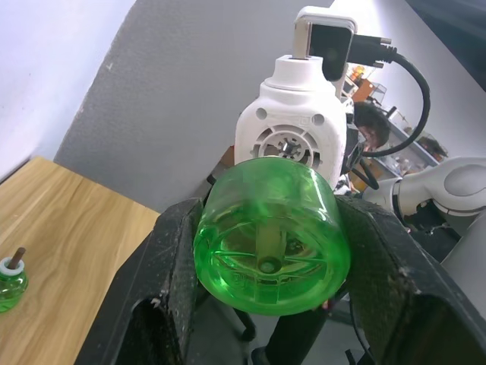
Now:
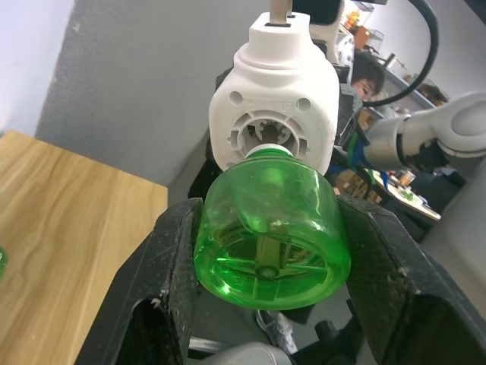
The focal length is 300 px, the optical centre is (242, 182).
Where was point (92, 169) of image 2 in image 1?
[108, 198]
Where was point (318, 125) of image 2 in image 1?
moved
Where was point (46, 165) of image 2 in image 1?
[67, 191]
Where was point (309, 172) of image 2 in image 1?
moved
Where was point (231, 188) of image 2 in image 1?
moved
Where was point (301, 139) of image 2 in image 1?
moved
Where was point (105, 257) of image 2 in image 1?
hidden
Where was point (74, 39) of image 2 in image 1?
[106, 76]
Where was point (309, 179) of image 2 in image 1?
moved
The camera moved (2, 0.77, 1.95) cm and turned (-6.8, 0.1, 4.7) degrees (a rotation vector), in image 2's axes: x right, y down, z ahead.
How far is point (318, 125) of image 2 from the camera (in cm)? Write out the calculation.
Match in image 1: it moved, so can't triangulate
Depth: about 11.0 cm
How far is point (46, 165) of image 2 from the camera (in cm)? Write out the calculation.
Match in image 1: (67, 191)
Lens distortion: small
Without the rotation = (67, 191) rotated by (6.8, -0.1, -4.7) degrees = (66, 170)
Shift in x = 66 - 46 = 20 px
Pixels from centre = 66 - 242 = -176 px
Depth = (focal length * move right - pixels from centre * move ahead) / shift = (300 * 2 - (-176) * 1.95) / 20 = (600 - (-343.2)) / 20 = 943.2 / 20 = 47.2 cm
